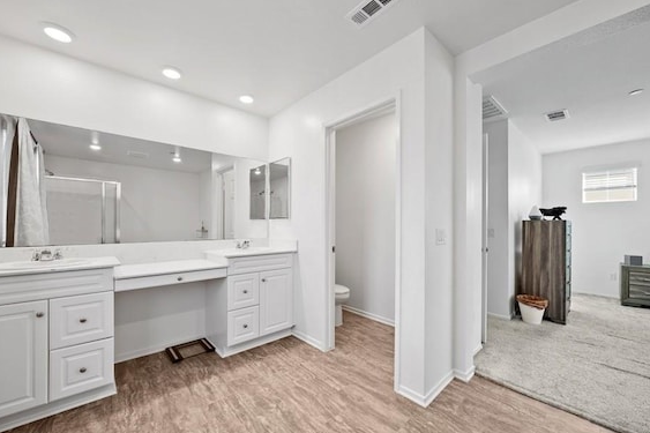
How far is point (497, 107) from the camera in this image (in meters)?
3.13

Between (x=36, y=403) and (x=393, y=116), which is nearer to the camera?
(x=36, y=403)

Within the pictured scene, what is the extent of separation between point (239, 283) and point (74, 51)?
2.18 m

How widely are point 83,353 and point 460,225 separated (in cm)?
276

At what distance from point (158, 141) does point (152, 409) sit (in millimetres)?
2148

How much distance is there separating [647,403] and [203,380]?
118 inches

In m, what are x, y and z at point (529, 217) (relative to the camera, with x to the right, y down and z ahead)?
(2.90, 0.03, 4.00)

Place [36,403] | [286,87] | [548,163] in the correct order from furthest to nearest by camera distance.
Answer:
[548,163], [286,87], [36,403]

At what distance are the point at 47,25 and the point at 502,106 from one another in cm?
401

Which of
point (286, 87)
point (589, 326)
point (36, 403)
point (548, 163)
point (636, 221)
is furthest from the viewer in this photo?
point (548, 163)

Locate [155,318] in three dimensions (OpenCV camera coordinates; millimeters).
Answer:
(-1571, 943, 2479)

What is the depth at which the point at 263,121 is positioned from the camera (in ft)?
10.8

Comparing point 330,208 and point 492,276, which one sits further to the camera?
point 492,276

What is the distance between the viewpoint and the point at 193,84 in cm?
258

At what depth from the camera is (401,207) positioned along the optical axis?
77.3 inches

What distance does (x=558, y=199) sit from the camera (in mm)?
5124

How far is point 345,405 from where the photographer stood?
1.76 meters

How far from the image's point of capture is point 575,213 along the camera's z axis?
4950 mm

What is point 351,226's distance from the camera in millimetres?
3775

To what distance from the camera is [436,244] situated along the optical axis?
1960 mm

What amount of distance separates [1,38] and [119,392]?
8.43 feet

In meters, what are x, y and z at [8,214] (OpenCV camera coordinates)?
(-2.21, -0.01, 1.87)

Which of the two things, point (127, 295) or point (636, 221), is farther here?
point (636, 221)
